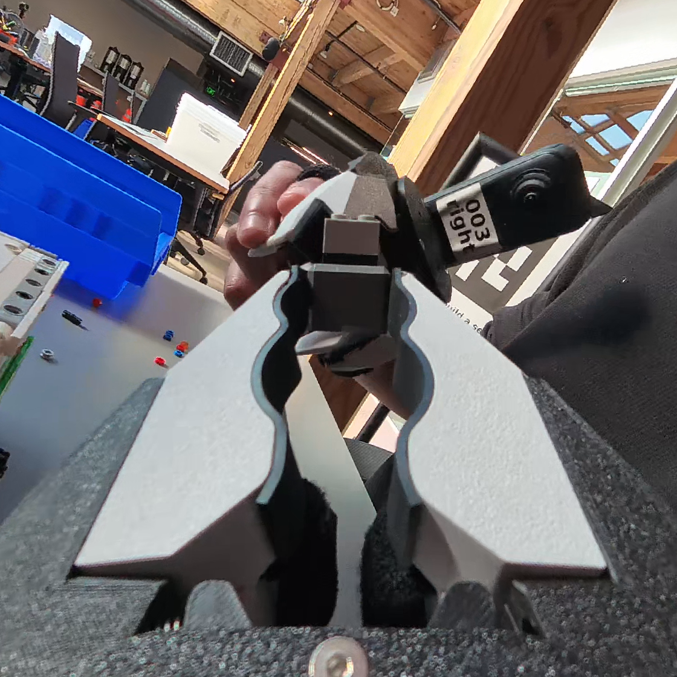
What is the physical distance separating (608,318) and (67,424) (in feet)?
1.110

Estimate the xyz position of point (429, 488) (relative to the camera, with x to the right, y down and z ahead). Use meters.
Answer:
(0.014, 0.022, 0.073)

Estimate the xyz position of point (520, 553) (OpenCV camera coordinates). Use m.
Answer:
(0.024, 0.028, 0.064)

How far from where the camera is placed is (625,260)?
326mm

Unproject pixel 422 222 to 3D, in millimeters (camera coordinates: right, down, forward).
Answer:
(46, -64, 261)

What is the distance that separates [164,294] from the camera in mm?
593

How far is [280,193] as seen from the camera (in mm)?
228

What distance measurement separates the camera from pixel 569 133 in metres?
4.425

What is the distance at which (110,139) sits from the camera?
294.2cm

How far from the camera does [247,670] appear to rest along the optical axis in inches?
1.98

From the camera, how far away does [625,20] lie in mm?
2769

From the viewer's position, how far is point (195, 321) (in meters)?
0.558

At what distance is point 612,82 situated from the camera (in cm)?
268.0
